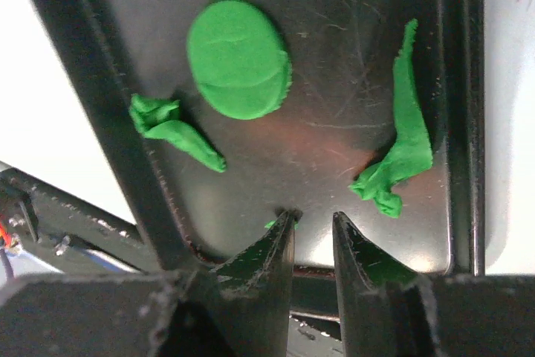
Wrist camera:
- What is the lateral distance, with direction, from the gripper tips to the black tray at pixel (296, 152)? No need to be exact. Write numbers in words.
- Ten millimetres left.
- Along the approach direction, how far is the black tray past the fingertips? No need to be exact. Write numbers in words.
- Fifty-five millimetres.
